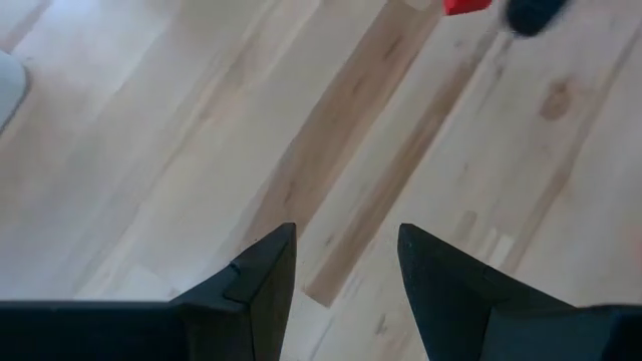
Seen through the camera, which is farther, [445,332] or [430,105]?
[430,105]

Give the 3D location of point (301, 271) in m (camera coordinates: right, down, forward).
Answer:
(-0.016, 0.063, 0.232)

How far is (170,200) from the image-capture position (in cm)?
23.8

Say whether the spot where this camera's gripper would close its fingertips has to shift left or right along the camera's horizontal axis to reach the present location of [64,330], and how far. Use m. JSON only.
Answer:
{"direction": "left", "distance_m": 0.038}

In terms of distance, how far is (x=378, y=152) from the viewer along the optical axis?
0.796ft

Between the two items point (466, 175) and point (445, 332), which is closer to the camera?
point (445, 332)

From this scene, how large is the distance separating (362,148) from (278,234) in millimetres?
160

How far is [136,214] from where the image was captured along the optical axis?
0.237 metres

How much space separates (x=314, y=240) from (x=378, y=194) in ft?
0.189

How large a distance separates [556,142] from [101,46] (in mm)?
359

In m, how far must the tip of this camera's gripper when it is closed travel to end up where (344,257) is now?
0.128

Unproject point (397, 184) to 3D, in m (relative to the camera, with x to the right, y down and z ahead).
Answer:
(0.055, 0.000, 0.240)

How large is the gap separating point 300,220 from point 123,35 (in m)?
0.202

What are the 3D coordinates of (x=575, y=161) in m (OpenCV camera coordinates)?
(0.189, -0.016, 0.241)

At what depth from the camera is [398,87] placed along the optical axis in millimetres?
249

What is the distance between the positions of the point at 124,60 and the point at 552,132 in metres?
0.334

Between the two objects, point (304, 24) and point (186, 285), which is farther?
point (304, 24)

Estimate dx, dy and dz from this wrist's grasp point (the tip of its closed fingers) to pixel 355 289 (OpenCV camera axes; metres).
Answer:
(0.013, 0.056, 0.121)

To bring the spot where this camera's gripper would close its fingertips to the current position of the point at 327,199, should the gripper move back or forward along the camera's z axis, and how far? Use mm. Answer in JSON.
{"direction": "forward", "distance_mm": 129}

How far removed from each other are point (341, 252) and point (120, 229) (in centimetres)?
16.2

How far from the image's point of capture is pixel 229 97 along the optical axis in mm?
248

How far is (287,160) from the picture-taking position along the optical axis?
242 millimetres

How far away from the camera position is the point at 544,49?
0.252m

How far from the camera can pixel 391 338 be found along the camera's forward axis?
8.91 inches

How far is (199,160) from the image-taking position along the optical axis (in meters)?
0.242
